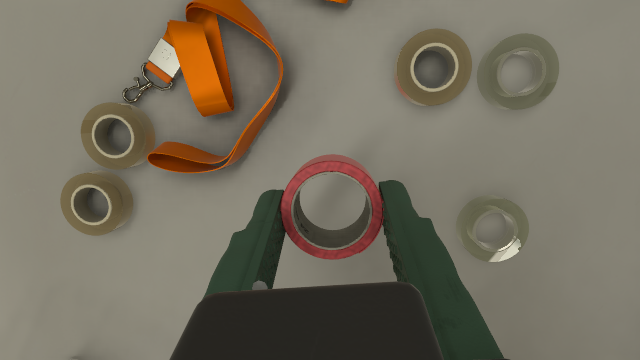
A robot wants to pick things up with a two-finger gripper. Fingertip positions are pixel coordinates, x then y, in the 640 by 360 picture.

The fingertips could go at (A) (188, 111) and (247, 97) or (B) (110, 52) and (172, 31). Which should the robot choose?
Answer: A

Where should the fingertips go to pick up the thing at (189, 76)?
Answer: [[173, 78], [236, 57]]

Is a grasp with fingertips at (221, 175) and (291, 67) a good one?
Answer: No

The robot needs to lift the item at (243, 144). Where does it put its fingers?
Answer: [[239, 111], [274, 136]]

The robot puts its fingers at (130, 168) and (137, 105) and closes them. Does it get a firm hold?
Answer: Yes

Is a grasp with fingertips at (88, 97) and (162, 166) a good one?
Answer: No

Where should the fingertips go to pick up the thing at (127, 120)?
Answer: [[116, 97], [130, 172]]

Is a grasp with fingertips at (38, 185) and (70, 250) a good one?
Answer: No

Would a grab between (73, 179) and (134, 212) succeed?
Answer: Yes

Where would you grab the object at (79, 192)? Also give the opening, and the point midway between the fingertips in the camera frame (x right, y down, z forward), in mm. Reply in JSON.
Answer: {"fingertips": [[86, 168], [116, 234]], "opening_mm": 51, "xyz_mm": [-153, 15, 251]}

